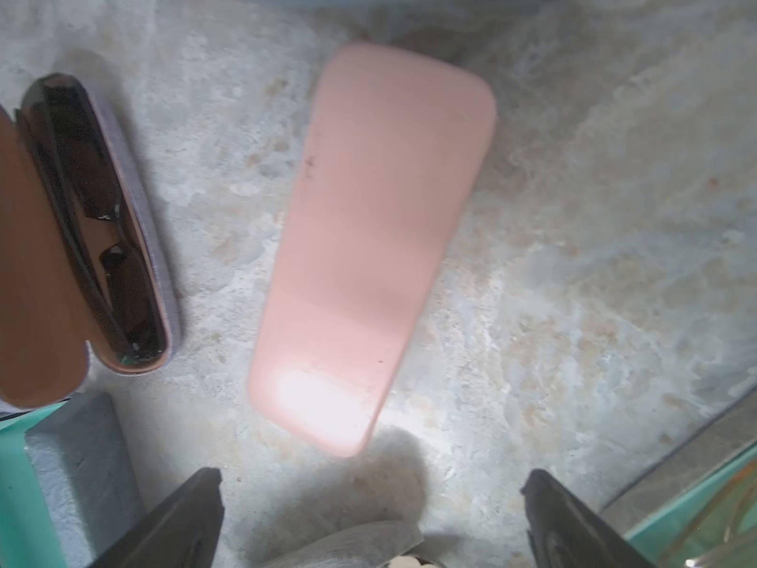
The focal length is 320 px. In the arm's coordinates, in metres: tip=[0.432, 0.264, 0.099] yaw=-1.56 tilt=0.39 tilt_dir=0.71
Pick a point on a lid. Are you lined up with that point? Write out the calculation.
Lid: pixel (28, 322)
Spot straight below the gripper: (412, 370)
Gap right in the picture: about -0.196 m
Gap up in the picture: about 0.024 m
Picture right, in the arm's axes = (cos(yaw), sin(yaw)) = (cos(-1.56), sin(-1.56)) = (0.011, -1.000)
Picture up, in the arm's axes = (-sin(yaw), cos(yaw)) = (1.000, 0.011)
Move = gap right * picture right + gap up * picture up = -0.196 * (0.011, -1.000) + 0.024 * (1.000, 0.011) = (0.022, 0.196) m
Target = tip + move = (0.432, 0.264) + (0.022, 0.196) = (0.454, 0.460) m
Length of the move = sqrt(0.022^2 + 0.196^2) = 0.197 m
Lined up (within 0.02 m)? 0.197 >= 0.02, so no
